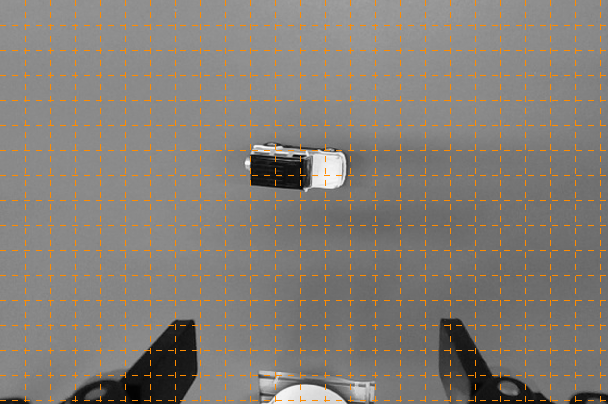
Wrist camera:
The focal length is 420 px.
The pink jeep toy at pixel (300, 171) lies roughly 37.1 cm from the fingertips.
